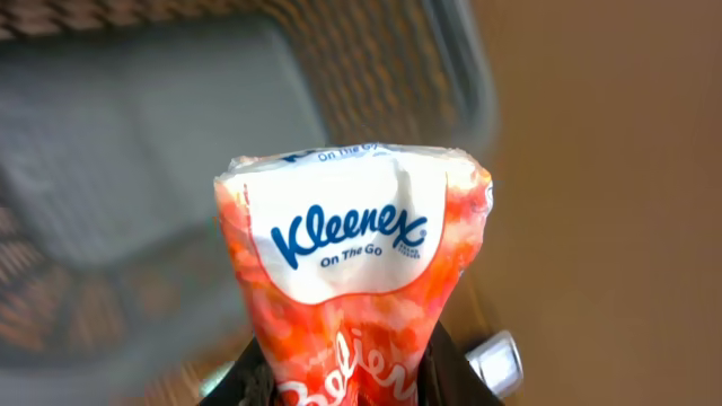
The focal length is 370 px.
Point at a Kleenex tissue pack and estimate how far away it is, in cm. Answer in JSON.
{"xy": [355, 244], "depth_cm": 6.9}
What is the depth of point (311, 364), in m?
0.07
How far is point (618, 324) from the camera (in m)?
0.59
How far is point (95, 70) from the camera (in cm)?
37.6
